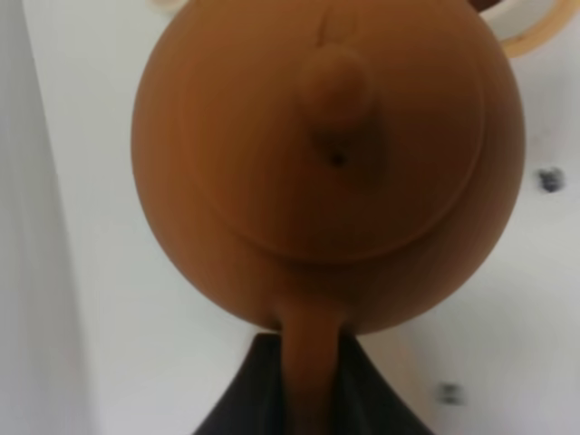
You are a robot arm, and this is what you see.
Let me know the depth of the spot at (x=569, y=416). 0.222m
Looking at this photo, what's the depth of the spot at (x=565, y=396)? 0.223m
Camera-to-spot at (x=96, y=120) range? 0.395m
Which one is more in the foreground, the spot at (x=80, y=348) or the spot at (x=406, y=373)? the spot at (x=406, y=373)
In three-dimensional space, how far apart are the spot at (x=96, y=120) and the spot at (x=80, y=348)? 0.178m
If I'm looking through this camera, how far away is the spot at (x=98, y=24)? 0.382m
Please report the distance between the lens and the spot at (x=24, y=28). 0.438m
